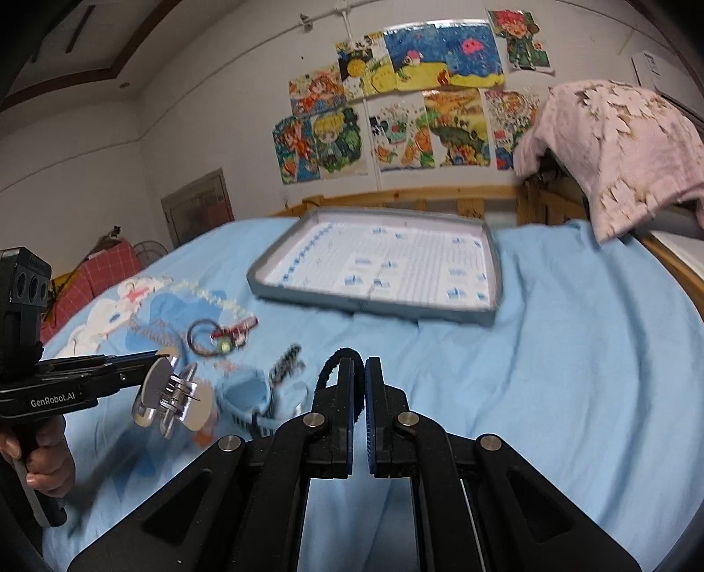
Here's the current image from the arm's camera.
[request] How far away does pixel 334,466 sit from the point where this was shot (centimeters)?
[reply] About 6.4 centimeters from the camera.
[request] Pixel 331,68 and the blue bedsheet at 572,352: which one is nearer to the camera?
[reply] It's the blue bedsheet at 572,352.
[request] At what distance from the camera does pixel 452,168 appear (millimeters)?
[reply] It's 1028 millimeters away.
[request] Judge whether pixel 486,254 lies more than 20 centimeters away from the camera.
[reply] yes
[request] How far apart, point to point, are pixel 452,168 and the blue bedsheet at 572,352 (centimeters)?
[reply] It's about 107.7 centimeters.
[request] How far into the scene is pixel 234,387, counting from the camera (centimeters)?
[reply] 21.5 centimeters or so.
